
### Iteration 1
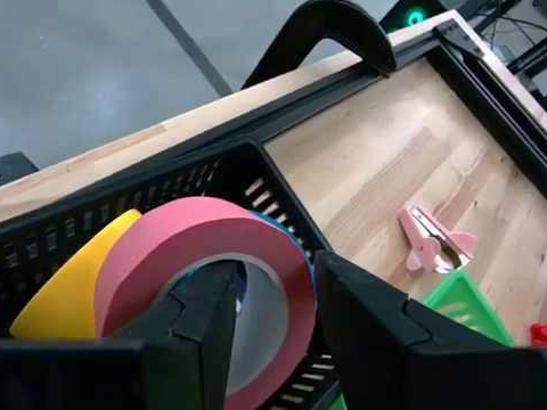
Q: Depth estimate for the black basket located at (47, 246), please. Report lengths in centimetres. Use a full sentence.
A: The z-distance from the camera to the black basket located at (47, 246) is 12.5 centimeters.
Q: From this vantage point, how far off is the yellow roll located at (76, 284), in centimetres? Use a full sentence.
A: From the viewpoint of this photo, the yellow roll located at (76, 284) is 11.2 centimeters away.
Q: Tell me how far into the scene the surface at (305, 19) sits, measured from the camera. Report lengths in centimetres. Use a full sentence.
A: The estimated depth of the surface at (305, 19) from the camera is 31.2 centimeters.
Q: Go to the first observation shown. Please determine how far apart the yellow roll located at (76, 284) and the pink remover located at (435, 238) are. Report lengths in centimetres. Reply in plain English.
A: Straight-line distance, the yellow roll located at (76, 284) to the pink remover located at (435, 238): 24.2 centimeters.

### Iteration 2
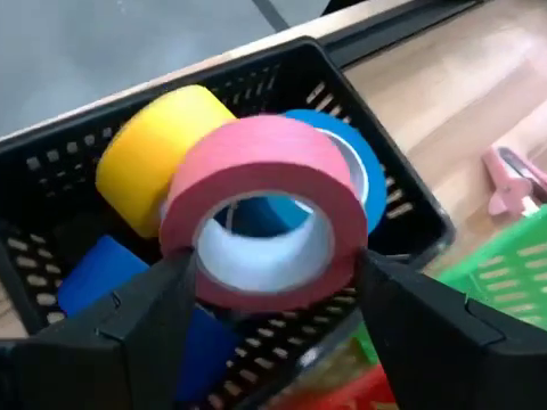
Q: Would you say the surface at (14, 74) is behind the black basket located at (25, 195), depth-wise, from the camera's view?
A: yes
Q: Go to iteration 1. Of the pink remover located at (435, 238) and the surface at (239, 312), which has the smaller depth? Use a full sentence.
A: Between the pink remover located at (435, 238) and the surface at (239, 312), the lens is nearest to the surface at (239, 312).

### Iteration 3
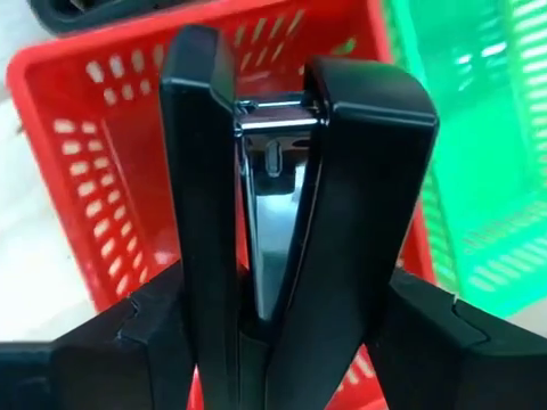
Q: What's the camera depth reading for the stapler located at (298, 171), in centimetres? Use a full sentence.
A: By my estimate, the stapler located at (298, 171) is 6.4 centimeters from the camera.
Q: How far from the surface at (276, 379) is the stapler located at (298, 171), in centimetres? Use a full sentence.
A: A straight line from the stapler located at (298, 171) to the surface at (276, 379) would be 5.3 centimeters long.
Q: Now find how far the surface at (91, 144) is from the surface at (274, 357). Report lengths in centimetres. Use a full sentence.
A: The Euclidean distance from the surface at (274, 357) to the surface at (91, 144) measures 10.4 centimeters.

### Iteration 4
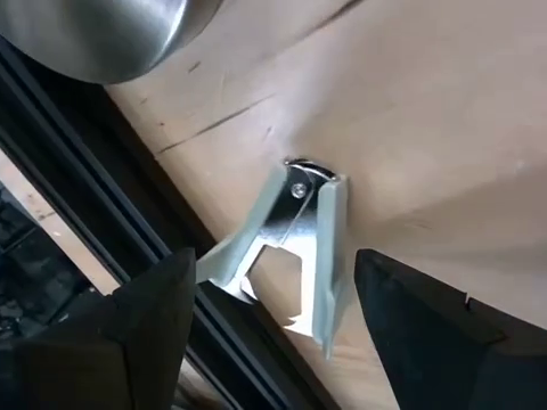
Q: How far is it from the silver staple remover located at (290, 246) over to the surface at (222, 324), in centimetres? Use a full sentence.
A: The distance from the silver staple remover located at (290, 246) to the surface at (222, 324) is 7.6 centimeters.
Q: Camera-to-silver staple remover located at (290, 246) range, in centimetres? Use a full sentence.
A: Looking through the camera, the silver staple remover located at (290, 246) is about 11.4 centimeters away.
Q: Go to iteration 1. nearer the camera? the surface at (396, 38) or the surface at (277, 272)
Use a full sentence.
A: In the comparison between the surface at (396, 38) and the surface at (277, 272), the closer to the camera is the surface at (277, 272).

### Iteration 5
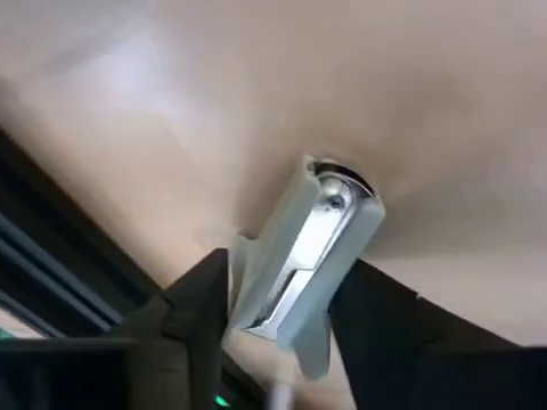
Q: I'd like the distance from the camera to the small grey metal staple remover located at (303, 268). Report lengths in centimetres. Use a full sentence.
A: The small grey metal staple remover located at (303, 268) appears at a camera distance of 8.6 centimeters.
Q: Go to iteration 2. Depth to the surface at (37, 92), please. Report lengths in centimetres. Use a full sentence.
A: The camera is separated from the surface at (37, 92) by 96.8 centimeters.
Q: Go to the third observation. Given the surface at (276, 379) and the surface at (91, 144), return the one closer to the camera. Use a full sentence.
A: Checking the surface at (276, 379) against the surface at (91, 144), the one with less depth is the surface at (276, 379).
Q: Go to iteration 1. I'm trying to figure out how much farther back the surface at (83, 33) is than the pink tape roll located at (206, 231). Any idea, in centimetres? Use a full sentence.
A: Relative to the pink tape roll located at (206, 231), the surface at (83, 33) is further back by 111.1 centimeters.
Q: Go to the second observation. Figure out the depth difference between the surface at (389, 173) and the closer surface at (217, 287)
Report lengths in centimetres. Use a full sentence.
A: The depth gap between the surface at (217, 287) and the farther surface at (389, 173) is 5.9 centimeters.
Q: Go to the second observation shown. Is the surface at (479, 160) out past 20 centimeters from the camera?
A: yes
